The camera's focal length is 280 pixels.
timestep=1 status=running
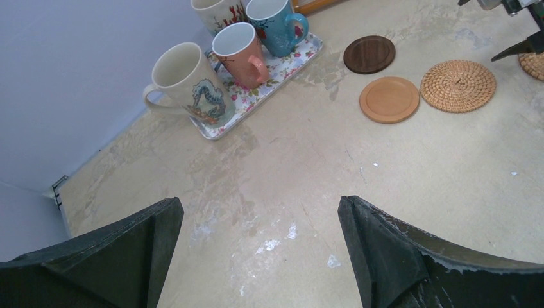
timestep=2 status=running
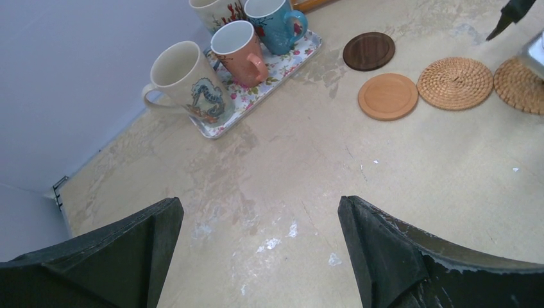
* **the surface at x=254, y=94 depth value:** 539 mm
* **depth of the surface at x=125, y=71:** 592 mm
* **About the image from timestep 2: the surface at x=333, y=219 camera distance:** 386 mm
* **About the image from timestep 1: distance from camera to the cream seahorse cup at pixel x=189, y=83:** 420 mm
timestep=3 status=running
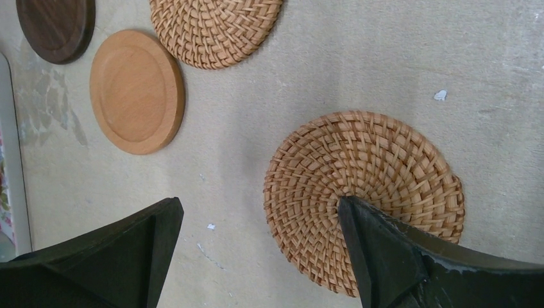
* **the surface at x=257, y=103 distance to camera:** 170 mm
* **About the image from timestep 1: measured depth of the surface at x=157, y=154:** 559 mm
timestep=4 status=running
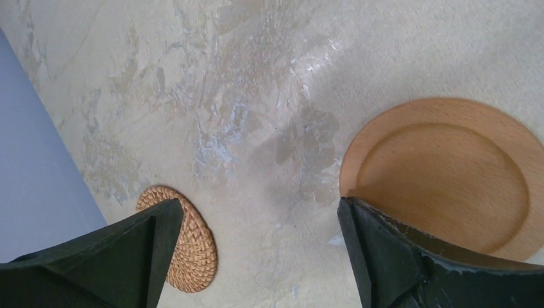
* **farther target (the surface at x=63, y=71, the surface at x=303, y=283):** The surface at x=63, y=71
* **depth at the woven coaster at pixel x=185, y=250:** 249 mm
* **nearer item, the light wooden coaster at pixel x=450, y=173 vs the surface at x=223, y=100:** The light wooden coaster at pixel x=450, y=173
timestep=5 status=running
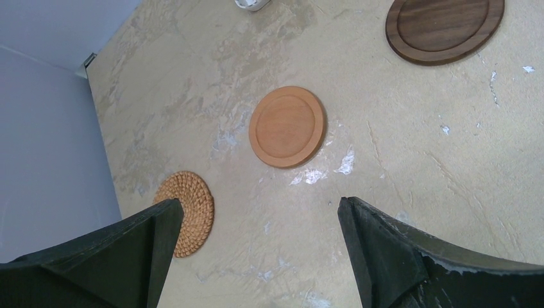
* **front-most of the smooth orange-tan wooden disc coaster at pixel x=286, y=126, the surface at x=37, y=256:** The surface at x=37, y=256
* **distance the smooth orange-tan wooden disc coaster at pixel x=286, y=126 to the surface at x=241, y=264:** 158 mm
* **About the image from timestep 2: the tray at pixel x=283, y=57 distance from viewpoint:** 558 mm
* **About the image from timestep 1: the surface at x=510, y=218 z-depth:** 323 mm
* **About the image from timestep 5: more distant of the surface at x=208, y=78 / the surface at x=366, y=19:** The surface at x=208, y=78
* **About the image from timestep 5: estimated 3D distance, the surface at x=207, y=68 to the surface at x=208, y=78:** 16 mm
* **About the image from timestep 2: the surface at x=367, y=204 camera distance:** 123 mm
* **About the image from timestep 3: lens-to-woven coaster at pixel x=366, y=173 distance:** 149 mm
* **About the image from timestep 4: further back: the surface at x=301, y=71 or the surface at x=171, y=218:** The surface at x=301, y=71
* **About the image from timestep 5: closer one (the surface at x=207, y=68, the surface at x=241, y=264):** The surface at x=241, y=264
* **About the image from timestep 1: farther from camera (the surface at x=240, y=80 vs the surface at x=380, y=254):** The surface at x=240, y=80
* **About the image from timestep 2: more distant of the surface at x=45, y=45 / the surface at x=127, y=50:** The surface at x=127, y=50
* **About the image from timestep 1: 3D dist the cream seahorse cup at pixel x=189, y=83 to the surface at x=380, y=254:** 392 mm
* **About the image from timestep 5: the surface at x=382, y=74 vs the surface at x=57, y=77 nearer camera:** The surface at x=382, y=74
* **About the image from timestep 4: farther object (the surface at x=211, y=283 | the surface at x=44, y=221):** The surface at x=44, y=221
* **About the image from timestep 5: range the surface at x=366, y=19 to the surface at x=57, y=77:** 570 mm
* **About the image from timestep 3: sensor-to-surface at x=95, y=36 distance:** 214 mm
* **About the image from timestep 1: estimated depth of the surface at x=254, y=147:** 489 mm
